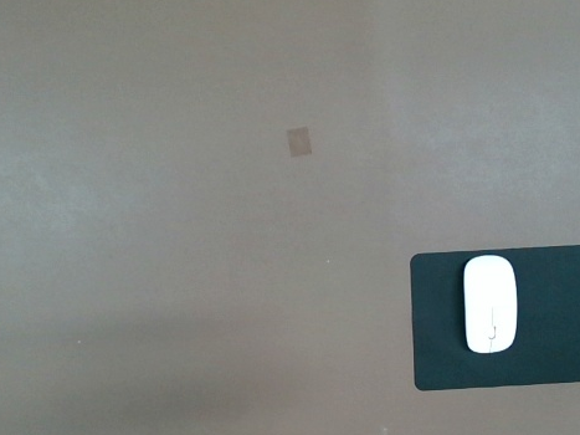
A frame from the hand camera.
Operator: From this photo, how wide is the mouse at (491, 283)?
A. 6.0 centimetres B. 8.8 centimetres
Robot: A.
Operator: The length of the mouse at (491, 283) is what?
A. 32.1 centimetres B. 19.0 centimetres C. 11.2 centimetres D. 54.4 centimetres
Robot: C.
